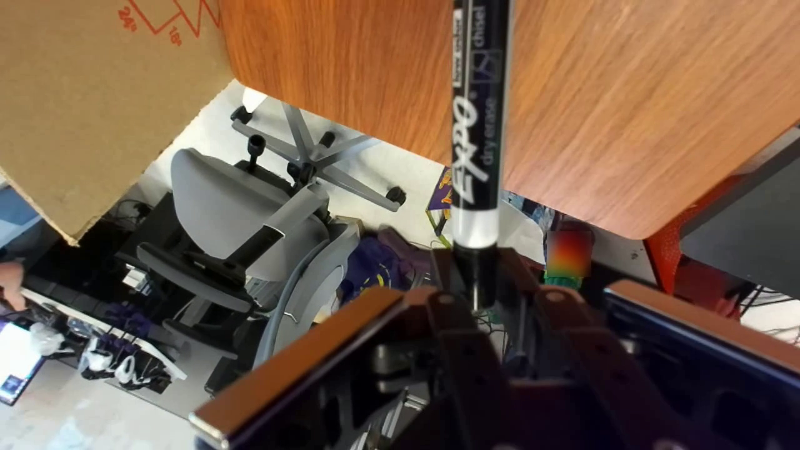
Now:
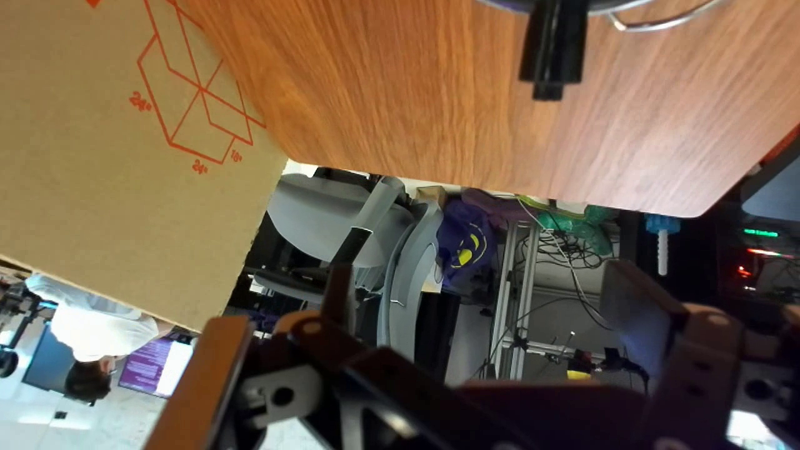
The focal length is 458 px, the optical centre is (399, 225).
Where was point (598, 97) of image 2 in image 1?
[601, 59]
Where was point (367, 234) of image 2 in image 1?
[278, 236]
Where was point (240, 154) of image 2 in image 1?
[181, 38]
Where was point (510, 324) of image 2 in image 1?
hidden
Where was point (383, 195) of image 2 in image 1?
[305, 202]
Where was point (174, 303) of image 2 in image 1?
[34, 169]
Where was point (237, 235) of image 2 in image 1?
[145, 133]
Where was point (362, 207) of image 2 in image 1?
[279, 208]
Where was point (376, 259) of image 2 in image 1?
[276, 272]
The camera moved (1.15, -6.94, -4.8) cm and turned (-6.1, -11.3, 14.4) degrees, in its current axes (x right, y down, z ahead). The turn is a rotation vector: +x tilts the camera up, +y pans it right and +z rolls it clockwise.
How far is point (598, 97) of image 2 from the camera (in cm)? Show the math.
Same point in image 1: (601, 59)
Lens distortion: small
With the camera's turn undone = (601, 59) rotated by (6.1, 11.3, -14.4) degrees = (670, -87)
Parallax in y = -87 - 97 = -184 px
Pixels from centre = -87 - 225 = -312 px
Depth = (focal length · move down - pixels from centre · move ahead) / parallax = (458 · (-6.94) - (-312) · (-4.8)) / (-184) = (-3178.52 - 1497.6) / (-184) = -4676.12 / (-184) = 25.4 cm
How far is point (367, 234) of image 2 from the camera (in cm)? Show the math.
Same point in image 1: (278, 236)
Lens distortion: small
With the camera's turn undone = (278, 236) rotated by (6.1, 11.3, -14.4) degrees = (370, 206)
Parallax in y = 206 - 234 = -28 px
Pixels from centre = 206 - 225 = -19 px
Depth = (focal length · move down - pixels from centre · move ahead) / parallax = (458 · (-6.94) - (-19) · (-4.8)) / (-28) = (-3178.52 - 91.2) / (-28) = -3269.72 / (-28) = 116.8 cm
